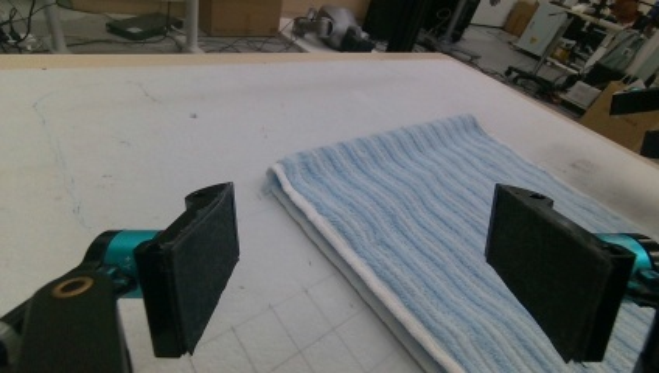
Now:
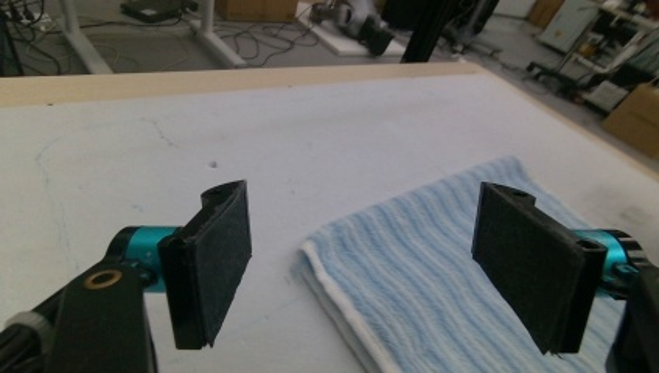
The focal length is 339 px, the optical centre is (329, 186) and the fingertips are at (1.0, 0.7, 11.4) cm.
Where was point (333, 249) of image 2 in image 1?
[299, 172]
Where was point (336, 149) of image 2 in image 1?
[305, 107]
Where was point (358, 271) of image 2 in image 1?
[321, 187]
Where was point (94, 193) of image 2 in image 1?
[86, 132]
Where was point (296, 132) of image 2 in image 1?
[269, 96]
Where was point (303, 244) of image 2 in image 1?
[273, 165]
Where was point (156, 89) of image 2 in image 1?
[141, 62]
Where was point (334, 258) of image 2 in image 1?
[300, 179]
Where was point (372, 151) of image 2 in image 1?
[338, 108]
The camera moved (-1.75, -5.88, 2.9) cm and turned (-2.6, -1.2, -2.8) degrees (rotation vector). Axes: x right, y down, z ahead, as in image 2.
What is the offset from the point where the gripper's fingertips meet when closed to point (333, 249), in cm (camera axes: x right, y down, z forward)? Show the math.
Same point in image 1: (299, 172)
Lens distortion: small
With the camera's turn undone = (299, 172) rotated by (2.6, 1.2, 2.8) degrees = (307, 155)
Shift in y = 155 - 249 = -94 px
Pixels from centre = 155 - 186 = -31 px
Depth = (focal length * move down - pixels from centre * move ahead) / shift = (339 * (-5.88) - (-31) * 2.9) / (-94) = (-1993.32 - (-89.9)) / (-94) = -1903.42 / (-94) = 20.2 cm
Right of the camera = (x - centre x) * depth / focal length = (333 - 329) * 20.2 / 339 = 0.2 cm
Down from the camera = (y - centre y) * depth / focal length = (249 - 186) * 20.2 / 339 = 3.8 cm
Offset = (right, down, depth) - fingertips = (0.2, 3.8, 20.2) - (1.0, 0.7, 11.4) = (-0.8, 3.1, 8.8) cm
Between the fingers? no
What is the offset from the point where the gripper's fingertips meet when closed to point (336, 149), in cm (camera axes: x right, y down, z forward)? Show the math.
Same point in image 1: (305, 107)
Lens distortion: small
With the camera's turn undone = (305, 107) rotated by (2.6, 1.2, 2.8) degrees = (316, 90)
Shift in y = 90 - 149 = -59 px
Pixels from centre = 90 - 186 = -96 px
Depth = (focal length * move down - pixels from centre * move ahead) / shift = (339 * (-5.88) - (-96) * 2.9) / (-59) = (-1993.32 - (-278.4)) / (-59) = -1714.92 / (-59) = 29.1 cm
Right of the camera = (x - centre x) * depth / focal length = (336 - 329) * 29.1 / 339 = 0.6 cm
Down from the camera = (y - centre y) * depth / focal length = (149 - 186) * 29.1 / 339 = -3.2 cm
Offset = (right, down, depth) - fingertips = (0.6, -3.2, 29.1) - (1.0, 0.7, 11.4) = (-0.4, -3.9, 17.7) cm
Between the fingers? no
